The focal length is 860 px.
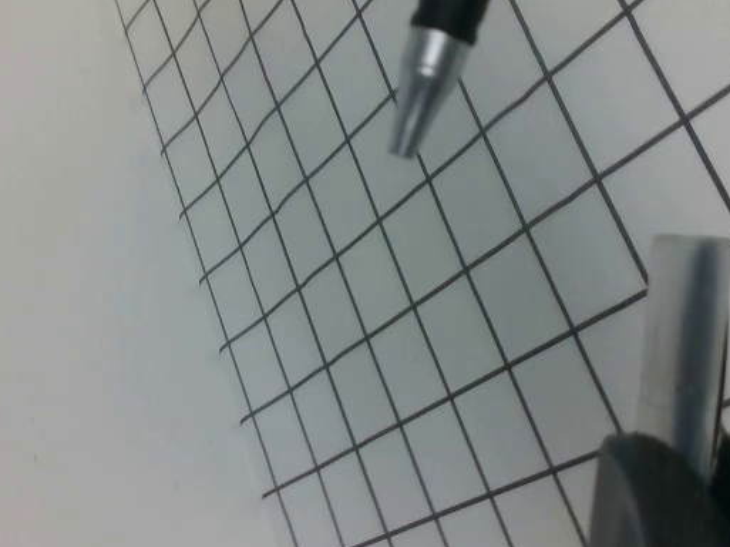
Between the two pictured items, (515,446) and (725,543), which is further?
(515,446)

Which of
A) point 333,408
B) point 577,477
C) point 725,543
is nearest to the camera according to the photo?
point 725,543

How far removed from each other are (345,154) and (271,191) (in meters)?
0.087

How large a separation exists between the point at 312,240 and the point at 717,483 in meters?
0.485

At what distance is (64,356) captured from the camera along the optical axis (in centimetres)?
54.6

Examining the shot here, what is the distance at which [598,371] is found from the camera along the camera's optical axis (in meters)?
0.398

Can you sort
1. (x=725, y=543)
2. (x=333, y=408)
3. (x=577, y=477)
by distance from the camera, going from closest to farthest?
(x=725, y=543) < (x=577, y=477) < (x=333, y=408)

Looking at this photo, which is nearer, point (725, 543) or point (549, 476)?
point (725, 543)

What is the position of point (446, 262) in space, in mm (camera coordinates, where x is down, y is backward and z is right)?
(-6, -476, 45)

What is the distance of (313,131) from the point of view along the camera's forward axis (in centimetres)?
56.9

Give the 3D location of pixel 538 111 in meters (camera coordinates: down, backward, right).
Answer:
(-0.079, -0.421, 0.084)

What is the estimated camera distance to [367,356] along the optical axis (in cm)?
53.3

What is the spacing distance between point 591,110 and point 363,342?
0.209m

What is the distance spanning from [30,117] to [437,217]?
30.0cm

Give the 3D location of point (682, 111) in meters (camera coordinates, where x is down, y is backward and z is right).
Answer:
(-0.067, -0.362, 0.131)

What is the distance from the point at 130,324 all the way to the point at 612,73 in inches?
13.89

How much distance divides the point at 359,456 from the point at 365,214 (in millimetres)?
153

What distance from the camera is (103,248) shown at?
23.11 inches

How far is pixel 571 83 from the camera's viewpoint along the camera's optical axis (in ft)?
1.333

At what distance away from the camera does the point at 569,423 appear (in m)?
0.411

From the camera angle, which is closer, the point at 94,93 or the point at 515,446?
the point at 515,446

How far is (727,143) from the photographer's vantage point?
34.7 cm

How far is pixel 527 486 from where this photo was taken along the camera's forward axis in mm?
434
